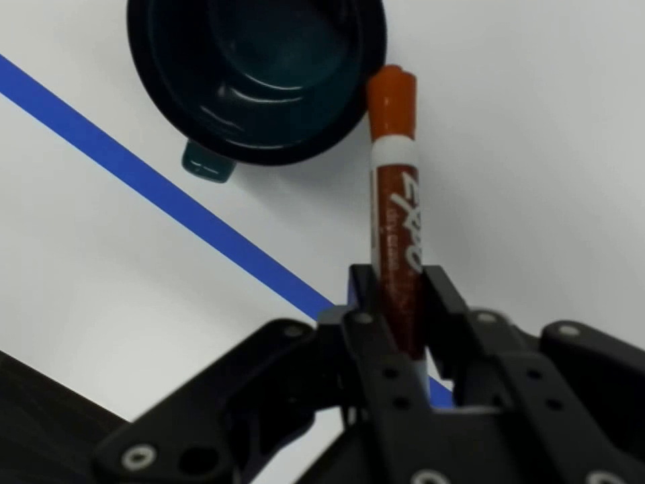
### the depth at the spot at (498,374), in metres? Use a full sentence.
The distance between the lens and the spot at (498,374) is 0.098 m.

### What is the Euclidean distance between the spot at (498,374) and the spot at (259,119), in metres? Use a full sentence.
In the real scene, the spot at (498,374) and the spot at (259,119) are separated by 0.172 m, point to point.

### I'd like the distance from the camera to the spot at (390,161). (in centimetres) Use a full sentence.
In camera coordinates, the spot at (390,161) has a depth of 17.3 cm.

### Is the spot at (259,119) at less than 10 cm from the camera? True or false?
False.

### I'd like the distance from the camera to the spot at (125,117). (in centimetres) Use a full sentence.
The spot at (125,117) appears at a camera distance of 31.4 cm.

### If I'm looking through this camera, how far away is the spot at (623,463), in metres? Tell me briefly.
The spot at (623,463) is at a depth of 0.074 m.

